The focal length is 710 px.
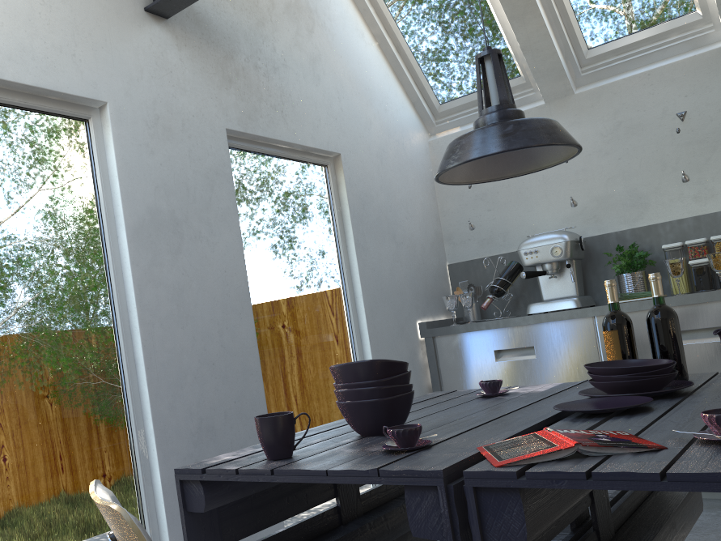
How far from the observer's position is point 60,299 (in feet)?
8.23

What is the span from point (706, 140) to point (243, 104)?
2602mm

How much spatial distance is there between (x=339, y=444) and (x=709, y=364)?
8.59ft

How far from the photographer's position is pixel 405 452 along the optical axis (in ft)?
5.37

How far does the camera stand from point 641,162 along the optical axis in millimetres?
4485

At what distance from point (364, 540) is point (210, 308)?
1239 mm

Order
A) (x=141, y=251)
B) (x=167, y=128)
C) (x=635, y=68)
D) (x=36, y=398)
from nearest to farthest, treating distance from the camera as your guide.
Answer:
(x=36, y=398)
(x=141, y=251)
(x=167, y=128)
(x=635, y=68)

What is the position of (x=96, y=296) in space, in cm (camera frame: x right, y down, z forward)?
(-103, 10, 265)

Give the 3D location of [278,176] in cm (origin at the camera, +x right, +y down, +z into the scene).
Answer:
(-43, -49, 377)

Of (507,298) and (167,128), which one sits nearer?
(167,128)

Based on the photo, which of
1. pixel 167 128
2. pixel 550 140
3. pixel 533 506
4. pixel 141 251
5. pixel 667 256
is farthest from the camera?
pixel 667 256

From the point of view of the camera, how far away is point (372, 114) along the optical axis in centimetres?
459

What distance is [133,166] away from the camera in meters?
2.82

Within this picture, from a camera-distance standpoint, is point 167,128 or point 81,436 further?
point 167,128

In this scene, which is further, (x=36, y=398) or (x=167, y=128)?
(x=167, y=128)

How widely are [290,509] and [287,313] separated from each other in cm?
159

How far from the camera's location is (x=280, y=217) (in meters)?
3.71

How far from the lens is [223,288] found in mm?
3138

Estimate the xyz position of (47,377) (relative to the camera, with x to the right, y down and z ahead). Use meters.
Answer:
(-1.12, 0.38, 2.40)

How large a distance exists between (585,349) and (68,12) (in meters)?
3.09

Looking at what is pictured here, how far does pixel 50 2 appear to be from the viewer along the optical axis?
262 cm

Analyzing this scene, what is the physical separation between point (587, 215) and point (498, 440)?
3.27 metres

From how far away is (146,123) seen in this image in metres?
2.93
